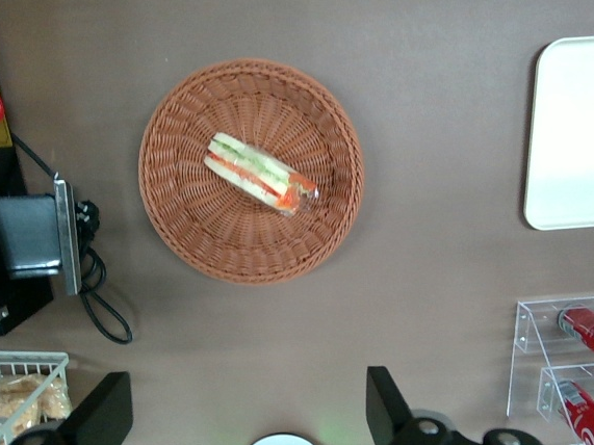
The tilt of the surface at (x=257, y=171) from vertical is 48°.
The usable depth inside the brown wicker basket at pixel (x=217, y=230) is 4 cm.
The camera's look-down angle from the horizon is 76°.
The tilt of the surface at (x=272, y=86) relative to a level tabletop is 62°.
